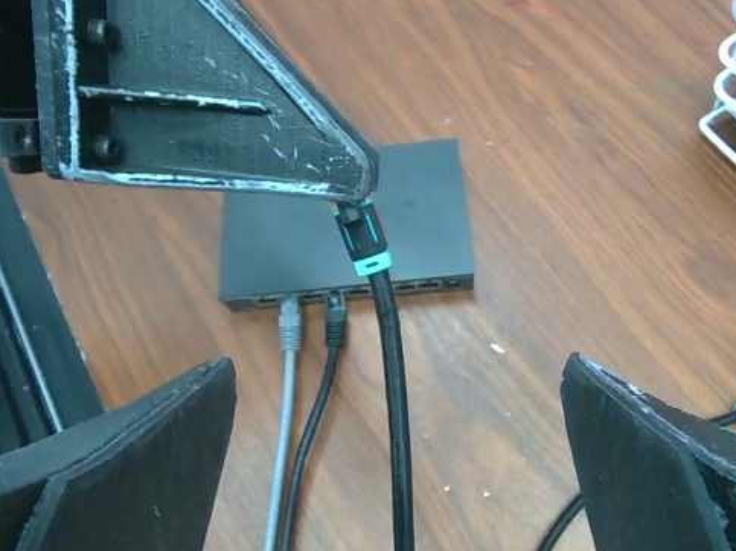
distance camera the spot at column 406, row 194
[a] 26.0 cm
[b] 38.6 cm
b
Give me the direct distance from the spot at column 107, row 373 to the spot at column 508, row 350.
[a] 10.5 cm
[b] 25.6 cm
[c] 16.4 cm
b
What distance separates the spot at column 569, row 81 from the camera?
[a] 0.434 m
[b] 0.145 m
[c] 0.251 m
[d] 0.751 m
a
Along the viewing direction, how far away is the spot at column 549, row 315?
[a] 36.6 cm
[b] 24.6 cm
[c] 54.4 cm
a
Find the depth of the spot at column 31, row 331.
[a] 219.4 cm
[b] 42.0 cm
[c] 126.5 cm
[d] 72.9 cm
b
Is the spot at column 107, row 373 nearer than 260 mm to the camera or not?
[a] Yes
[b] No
b
